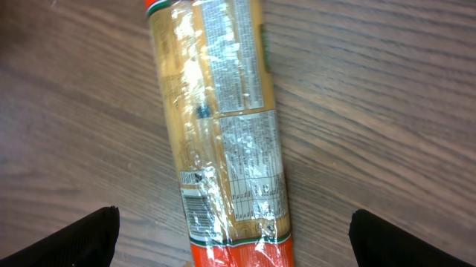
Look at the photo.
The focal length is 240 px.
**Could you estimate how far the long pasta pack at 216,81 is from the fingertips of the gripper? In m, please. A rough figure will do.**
0.10 meters

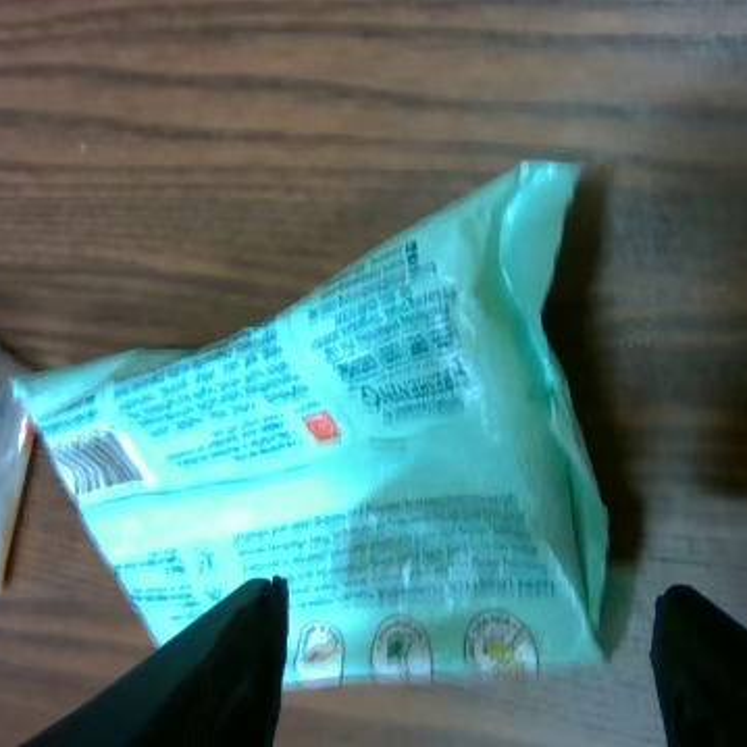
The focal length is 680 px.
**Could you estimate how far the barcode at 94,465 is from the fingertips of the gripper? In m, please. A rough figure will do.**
0.08 meters

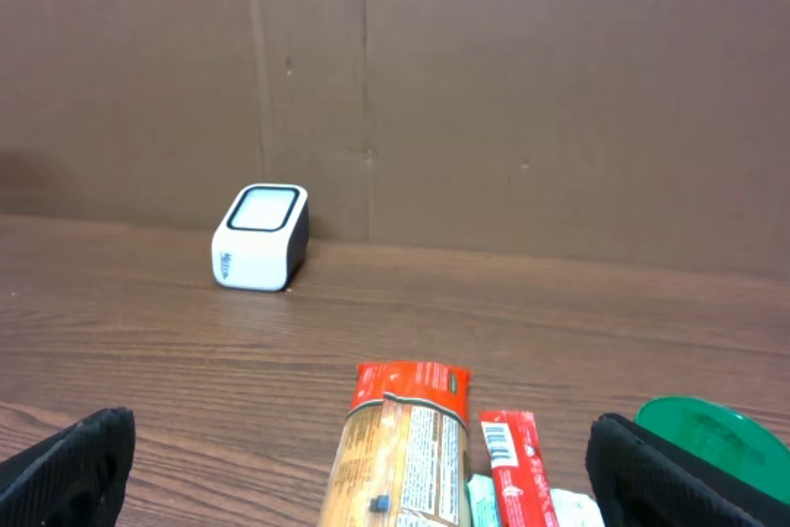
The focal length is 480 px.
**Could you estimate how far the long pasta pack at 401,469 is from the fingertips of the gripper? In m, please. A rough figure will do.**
0.19 meters

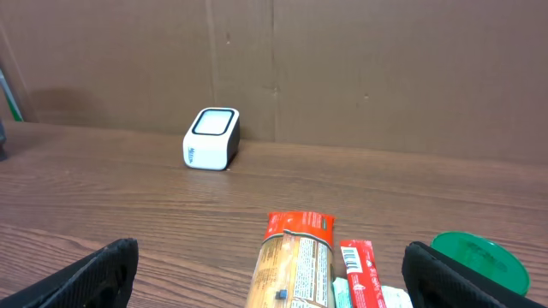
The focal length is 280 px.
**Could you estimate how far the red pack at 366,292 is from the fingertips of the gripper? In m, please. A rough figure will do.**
0.19 meters

